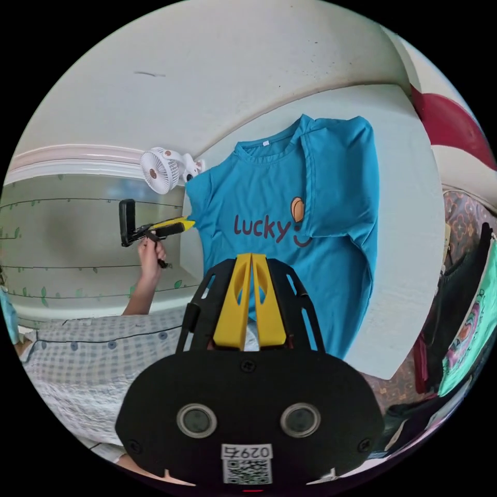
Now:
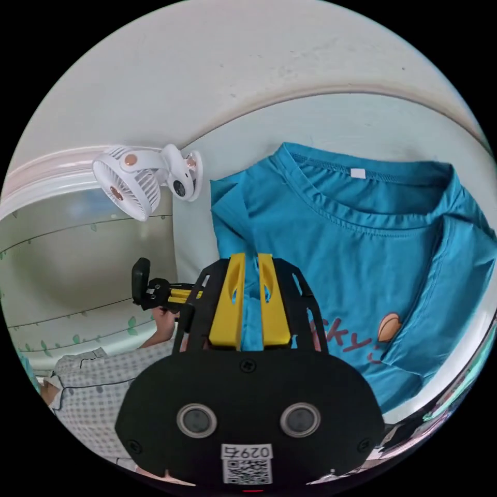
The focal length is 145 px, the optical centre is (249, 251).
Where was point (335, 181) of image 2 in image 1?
[258, 150]
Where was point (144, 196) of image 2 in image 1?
[171, 173]
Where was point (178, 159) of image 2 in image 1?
[191, 162]
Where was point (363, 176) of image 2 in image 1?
[268, 143]
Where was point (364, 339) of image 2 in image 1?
[285, 224]
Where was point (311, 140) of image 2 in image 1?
[254, 139]
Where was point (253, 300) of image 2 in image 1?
[225, 229]
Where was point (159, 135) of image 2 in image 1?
[181, 146]
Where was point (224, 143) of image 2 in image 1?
[218, 151]
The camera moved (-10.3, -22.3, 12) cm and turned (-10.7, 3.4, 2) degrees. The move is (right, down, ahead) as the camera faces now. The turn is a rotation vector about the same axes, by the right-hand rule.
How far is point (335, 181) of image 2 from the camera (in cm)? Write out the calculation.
Same point in image 1: (258, 150)
Lens distortion: too large to triangulate
Depth by eye ≈ 13.7 cm
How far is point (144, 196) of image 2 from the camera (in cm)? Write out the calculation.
Same point in image 1: (171, 173)
Lens distortion: too large to triangulate
Depth by eye ≈ 21.9 cm
